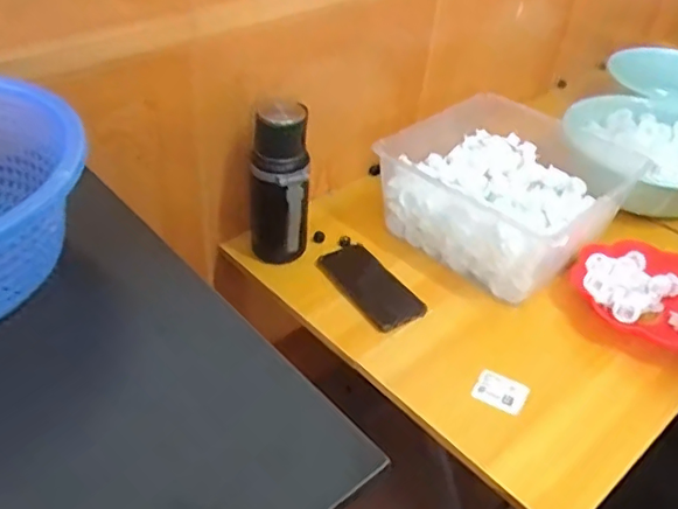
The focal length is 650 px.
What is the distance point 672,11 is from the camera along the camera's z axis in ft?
5.595

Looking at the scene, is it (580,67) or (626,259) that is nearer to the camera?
(626,259)

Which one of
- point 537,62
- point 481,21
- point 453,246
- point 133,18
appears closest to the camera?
point 133,18

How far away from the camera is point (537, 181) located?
1034 millimetres

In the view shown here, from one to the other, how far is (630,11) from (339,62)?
3.234 ft

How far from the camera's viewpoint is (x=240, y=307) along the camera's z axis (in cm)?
110.1

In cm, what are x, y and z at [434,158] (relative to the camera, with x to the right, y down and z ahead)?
(15.2, -15.3, 103.7)

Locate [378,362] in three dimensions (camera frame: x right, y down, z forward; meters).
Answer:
(0.049, 0.133, 0.800)

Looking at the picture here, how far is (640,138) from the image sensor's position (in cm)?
115.3

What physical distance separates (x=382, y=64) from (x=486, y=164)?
0.232 meters

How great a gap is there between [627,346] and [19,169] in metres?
0.734

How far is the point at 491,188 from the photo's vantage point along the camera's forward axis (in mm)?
1041

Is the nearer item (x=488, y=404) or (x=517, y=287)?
(x=488, y=404)

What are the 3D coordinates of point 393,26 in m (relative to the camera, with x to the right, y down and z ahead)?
(0.082, -0.343, 0.979)

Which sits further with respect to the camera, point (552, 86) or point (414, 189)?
point (552, 86)

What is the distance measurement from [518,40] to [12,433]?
1.097 metres

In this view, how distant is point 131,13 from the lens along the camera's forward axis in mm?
617

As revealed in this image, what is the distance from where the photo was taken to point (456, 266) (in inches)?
37.02

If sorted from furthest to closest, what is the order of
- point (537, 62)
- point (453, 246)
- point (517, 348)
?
point (537, 62)
point (453, 246)
point (517, 348)

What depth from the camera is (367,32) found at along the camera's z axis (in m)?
0.936

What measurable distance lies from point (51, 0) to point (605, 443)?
29.77 inches

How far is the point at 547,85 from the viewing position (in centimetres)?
143.7

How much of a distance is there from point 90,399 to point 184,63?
39.8cm
